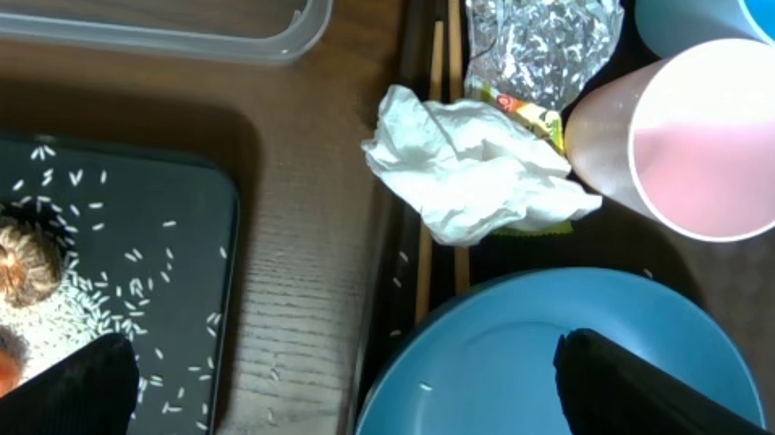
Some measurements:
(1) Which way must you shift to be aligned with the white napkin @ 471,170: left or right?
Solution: right
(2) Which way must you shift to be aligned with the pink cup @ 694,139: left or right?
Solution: right
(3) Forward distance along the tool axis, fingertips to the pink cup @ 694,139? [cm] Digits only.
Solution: 15.5
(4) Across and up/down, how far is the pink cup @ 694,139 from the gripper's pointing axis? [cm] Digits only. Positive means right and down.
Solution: 16.2, 2.1
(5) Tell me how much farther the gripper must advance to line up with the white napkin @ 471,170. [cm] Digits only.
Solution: 15.0
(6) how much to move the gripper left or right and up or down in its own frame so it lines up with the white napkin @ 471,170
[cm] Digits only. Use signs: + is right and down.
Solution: 5.8, 3.4
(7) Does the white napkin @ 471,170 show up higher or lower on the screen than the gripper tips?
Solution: higher
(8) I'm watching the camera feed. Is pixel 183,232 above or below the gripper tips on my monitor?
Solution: above
